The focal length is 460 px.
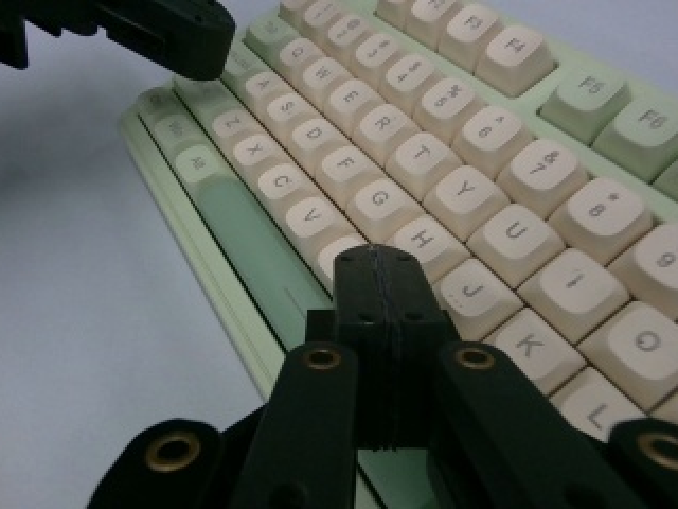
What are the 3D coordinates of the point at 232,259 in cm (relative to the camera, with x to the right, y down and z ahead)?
(-3.3, 0.2, 14.0)

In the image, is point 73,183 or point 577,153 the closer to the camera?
point 577,153

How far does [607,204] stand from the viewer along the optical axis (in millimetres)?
113

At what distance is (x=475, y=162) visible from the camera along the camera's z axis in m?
0.134

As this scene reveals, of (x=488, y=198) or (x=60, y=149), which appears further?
(x=60, y=149)

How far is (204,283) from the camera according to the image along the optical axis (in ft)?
0.468

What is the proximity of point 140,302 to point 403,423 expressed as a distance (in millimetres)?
128

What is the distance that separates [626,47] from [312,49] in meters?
0.127

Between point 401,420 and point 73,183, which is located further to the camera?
point 73,183

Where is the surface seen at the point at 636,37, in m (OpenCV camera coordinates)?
(0.122, -0.089, 0.188)

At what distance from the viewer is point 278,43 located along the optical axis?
0.614 ft

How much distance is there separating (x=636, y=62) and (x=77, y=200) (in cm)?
24.3

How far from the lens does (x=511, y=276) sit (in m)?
0.116

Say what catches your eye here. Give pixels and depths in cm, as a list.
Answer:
- space bar (248, 238): 14.0 cm

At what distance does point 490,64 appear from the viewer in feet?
0.484

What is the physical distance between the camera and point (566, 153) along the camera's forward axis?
122 millimetres

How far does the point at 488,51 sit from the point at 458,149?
0.036m

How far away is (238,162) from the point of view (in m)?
0.157
